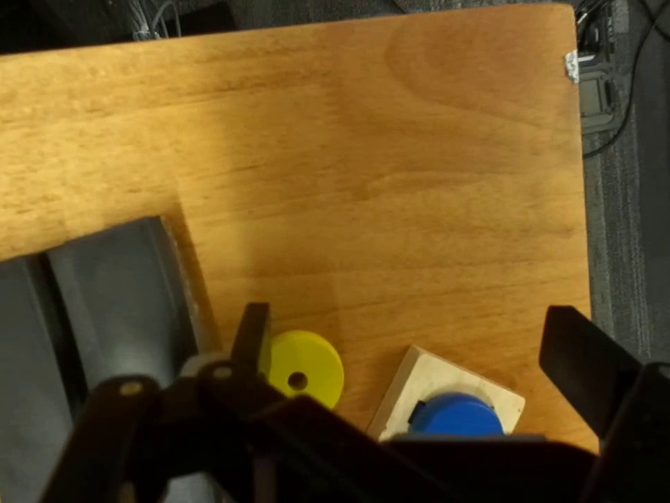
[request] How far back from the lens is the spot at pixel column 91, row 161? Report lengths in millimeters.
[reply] Roughly 174 mm from the viewpoint.
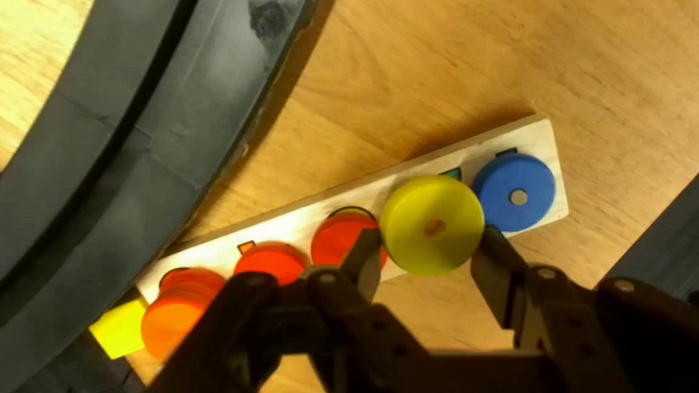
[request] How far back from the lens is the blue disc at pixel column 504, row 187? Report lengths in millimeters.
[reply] Roughly 200 mm from the viewpoint.
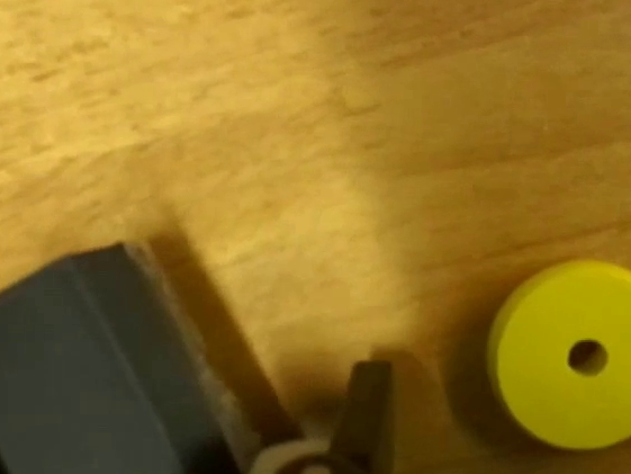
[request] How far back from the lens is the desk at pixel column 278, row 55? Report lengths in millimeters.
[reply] Roughly 159 mm from the viewpoint.
